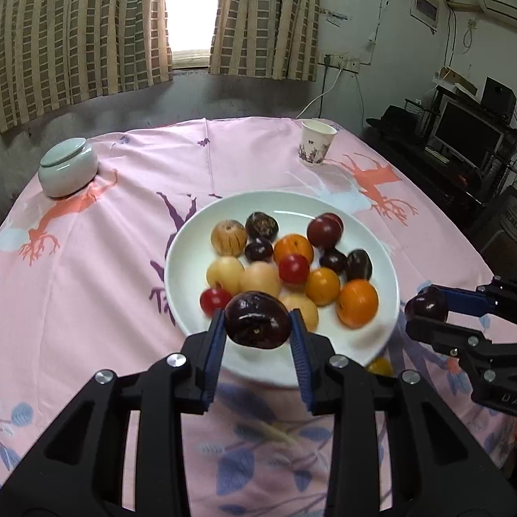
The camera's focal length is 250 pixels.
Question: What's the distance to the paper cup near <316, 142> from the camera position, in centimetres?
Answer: 42.6

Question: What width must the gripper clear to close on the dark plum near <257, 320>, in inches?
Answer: 1.2

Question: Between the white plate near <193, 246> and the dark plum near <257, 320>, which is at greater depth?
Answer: white plate

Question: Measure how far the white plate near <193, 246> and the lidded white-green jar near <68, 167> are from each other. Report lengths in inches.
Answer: 12.6

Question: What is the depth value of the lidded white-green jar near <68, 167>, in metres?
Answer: 0.331

